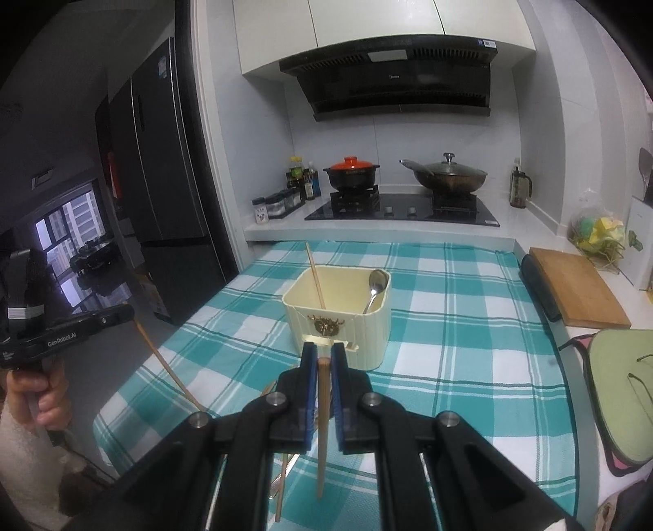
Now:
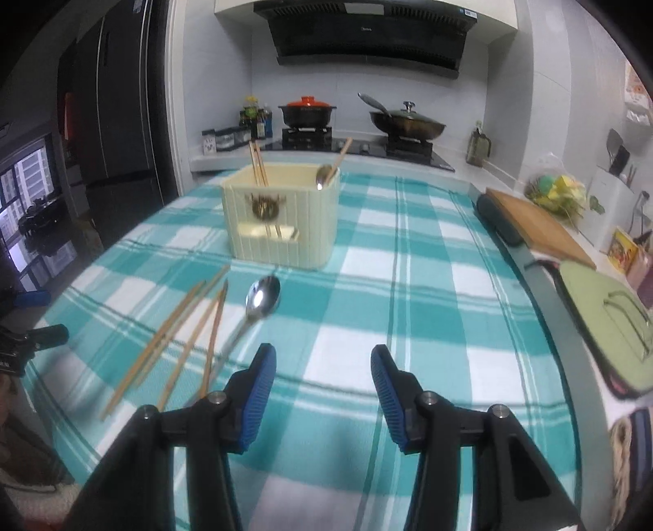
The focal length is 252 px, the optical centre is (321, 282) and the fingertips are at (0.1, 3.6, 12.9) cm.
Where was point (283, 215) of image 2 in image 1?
[343, 333]
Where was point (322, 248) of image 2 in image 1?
[378, 349]
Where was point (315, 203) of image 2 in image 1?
[370, 320]
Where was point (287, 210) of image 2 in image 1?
[346, 329]
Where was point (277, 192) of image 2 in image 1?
[336, 316]
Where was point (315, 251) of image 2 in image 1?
[372, 355]
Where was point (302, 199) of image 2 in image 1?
[358, 321]
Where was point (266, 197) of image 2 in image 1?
[327, 319]
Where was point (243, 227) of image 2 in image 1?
[307, 338]
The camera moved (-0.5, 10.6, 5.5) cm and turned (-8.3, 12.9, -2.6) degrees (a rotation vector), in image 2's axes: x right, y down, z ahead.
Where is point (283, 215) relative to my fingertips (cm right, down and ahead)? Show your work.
Same point in image 1: (343, 333)
Lens distortion: small
With the camera's turn undone = (343, 333) rotated by (8.3, -12.9, 2.6) degrees = (285, 296)
Shift in y = 296 - 215 = 81 px
Pixels from centre = 296 - 282 = 14 px
Depth = (focal length * move down - pixels from centre * move ahead) / shift = (252 * 10.6 - 14 * 5.5) / 81 = (2671.2 - 77) / 81 = 2594.2 / 81 = 32.0 cm
Right of the camera ≈ -5.0 cm
Down from the camera ≈ -8.8 cm
From the fingertips = (right, down, depth) - fingertips = (-5.0, -8.8, 32.0) - (0.1, 3.6, 12.9) = (-5.1, -12.4, 19.1) cm
Between the fingers? no
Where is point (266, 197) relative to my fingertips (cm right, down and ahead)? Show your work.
Same point in image 1: (327, 319)
Lens distortion: too large to triangulate
Estimated depth ≈ 29.8 cm
Right of the camera ≈ -6.9 cm
Down from the camera ≈ -10.7 cm
From the fingertips = (right, down, depth) - fingertips = (-6.9, -10.7, 29.8) - (0.1, 3.6, 12.9) = (-7.0, -14.3, 16.9) cm
Between the fingers? no
